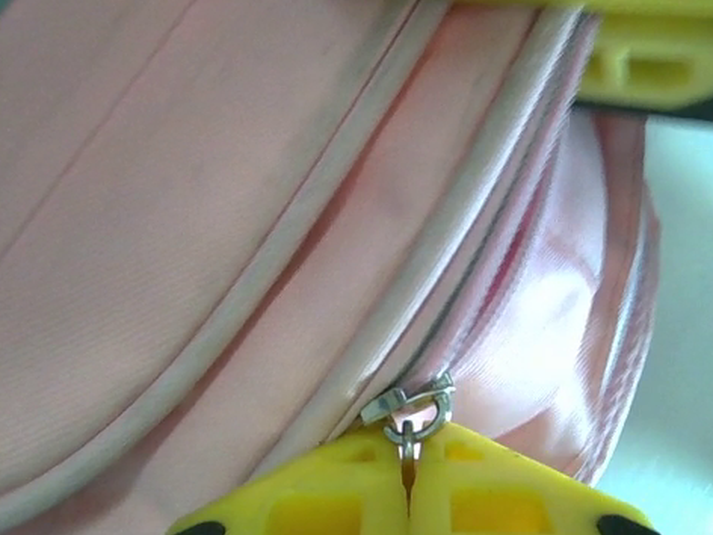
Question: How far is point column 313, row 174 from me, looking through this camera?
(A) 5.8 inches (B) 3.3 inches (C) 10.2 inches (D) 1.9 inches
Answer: B

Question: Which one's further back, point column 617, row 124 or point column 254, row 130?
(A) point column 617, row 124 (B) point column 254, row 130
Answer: A

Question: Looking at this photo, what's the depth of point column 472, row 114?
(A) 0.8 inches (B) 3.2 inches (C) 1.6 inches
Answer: B

